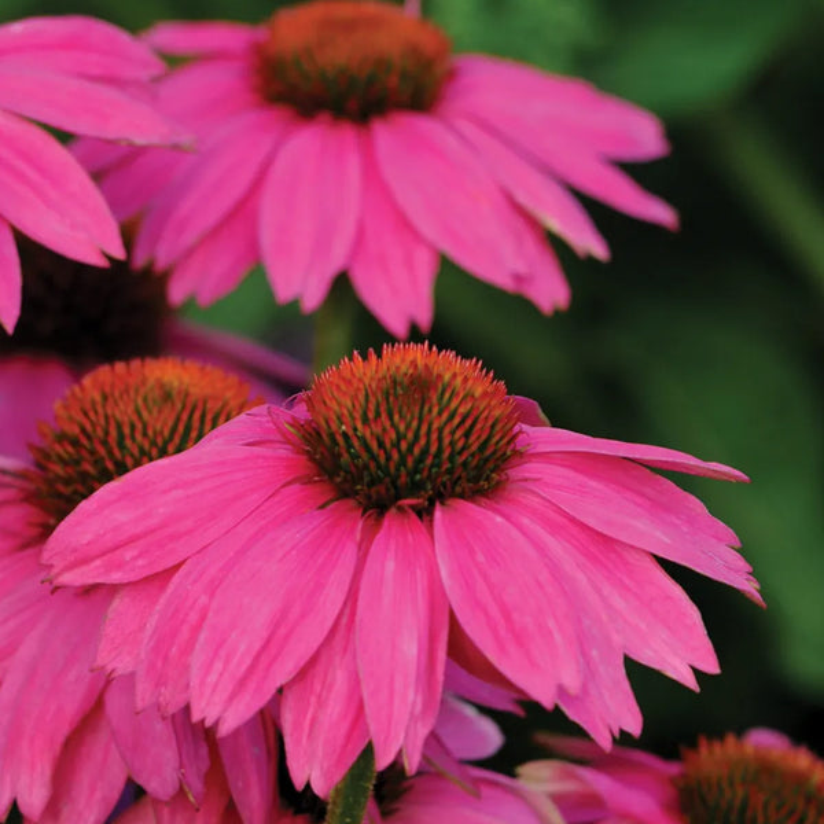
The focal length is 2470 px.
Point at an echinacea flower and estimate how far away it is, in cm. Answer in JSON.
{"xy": [394, 559], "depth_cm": 32.4}
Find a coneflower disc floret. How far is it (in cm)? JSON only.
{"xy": [128, 425], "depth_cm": 38.5}
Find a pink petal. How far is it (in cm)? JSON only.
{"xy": [158, 492], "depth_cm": 33.0}
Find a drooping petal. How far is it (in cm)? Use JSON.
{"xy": [400, 636], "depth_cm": 31.2}
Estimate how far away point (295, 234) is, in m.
0.466
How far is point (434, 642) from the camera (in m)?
0.315
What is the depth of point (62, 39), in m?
0.446
